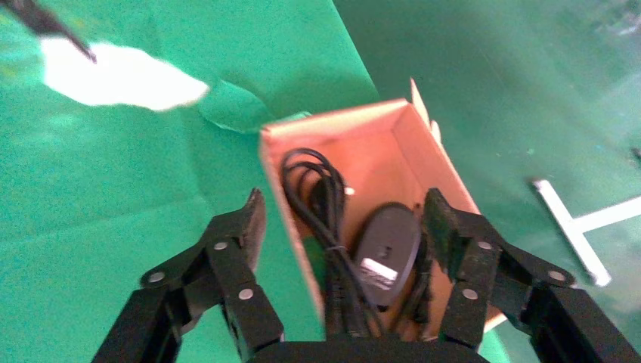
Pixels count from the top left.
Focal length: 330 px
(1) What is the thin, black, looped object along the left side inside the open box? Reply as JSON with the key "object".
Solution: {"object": "cable"}
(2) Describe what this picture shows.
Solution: A black two-fingered gripper is positioned over an open cardboard box that holds a black cable and a dark oval object, on a green surface.
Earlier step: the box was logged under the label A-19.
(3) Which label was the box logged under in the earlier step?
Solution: The box was logged under the label A-19.
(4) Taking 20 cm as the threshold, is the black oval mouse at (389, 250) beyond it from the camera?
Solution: Yes
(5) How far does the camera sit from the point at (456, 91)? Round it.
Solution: 133 cm
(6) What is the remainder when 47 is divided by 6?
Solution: The remainder is 5.
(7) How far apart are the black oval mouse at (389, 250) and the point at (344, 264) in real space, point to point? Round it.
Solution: 6 cm
